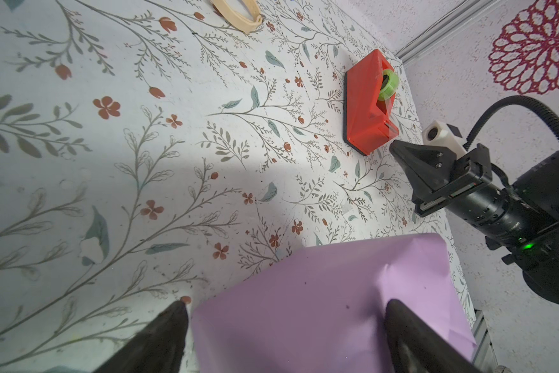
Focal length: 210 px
Prompt: Please estimate how far the red tape dispenser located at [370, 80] lies ahead of the gripper tips along its pointing axis. Give it in cm. Reply in plain English.
Response: 32.5 cm in the pointing direction.

Prompt: Please estimate how far the beige watch lies ahead of the gripper tips along its pointing axis. Give it in cm. Reply in plain English.
Response: 25.5 cm in the pointing direction.

Prompt: Estimate how far the beige watch sits to the left or right of the gripper tips. Give it in cm. Reply in plain English.
Response: Roughly 4.5 cm left for the beige watch.

Prompt: Give me the fingertip distance to the lilac paper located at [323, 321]. Give it in cm. Reply in plain English.
Response: Close to 1.7 cm.

Prompt: Need the left-right offset of the red tape dispenser wrt the fingertips. Give it in cm. Reply in plain English.
Response: Maybe 14.1 cm right.

